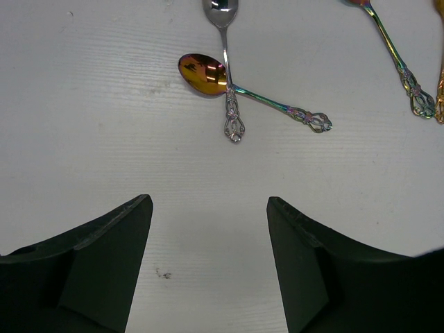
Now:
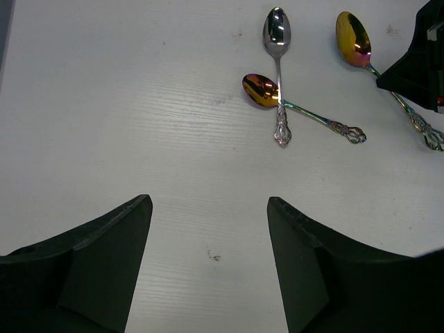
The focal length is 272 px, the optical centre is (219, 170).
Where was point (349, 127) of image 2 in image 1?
[312, 113]
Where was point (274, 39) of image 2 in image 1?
[216, 4]
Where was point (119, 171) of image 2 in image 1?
[37, 187]
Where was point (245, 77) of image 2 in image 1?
[181, 59]
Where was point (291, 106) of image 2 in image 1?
[243, 92]
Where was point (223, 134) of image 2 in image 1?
[162, 132]
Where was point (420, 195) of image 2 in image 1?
[389, 186]
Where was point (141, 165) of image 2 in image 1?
[63, 178]
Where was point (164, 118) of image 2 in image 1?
[85, 116]
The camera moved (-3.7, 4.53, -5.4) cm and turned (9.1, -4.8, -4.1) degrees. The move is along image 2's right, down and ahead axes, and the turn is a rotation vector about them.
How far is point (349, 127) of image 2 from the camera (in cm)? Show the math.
Match in image 1: (312, 113)
Lens distortion: small
Corrected for the turn = (312, 113) rotated by (-9.1, 4.8, 4.1) degrees = (339, 164)
Shift in y = 164 - 127 = 37 px
Pixels from centre = 164 - 170 = -6 px
Depth = (focal length × move down - pixels from centre × move ahead) / shift = (272 × 4.53 - (-6) × (-5.4)) / 37 = (1232.16 - 32.4) / 37 = 1199.76 / 37 = 32.4 cm
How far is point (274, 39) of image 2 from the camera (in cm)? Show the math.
Match in image 1: (216, 4)
Lens distortion: small
Corrected for the turn = (216, 4) rotated by (-9.1, 4.8, 4.1) degrees = (248, 59)
Shift in x = 248 - 274 = -26 px
Pixels from centre = 248 - 219 = 29 px
Depth = (focal length × move right - pixels from centre × move ahead) / shift = (272 × (-3.7) - 29 × (-5.4)) / (-26) = (-1006.4 - (-156.6)) / (-26) = -849.8 / (-26) = 32.7 cm
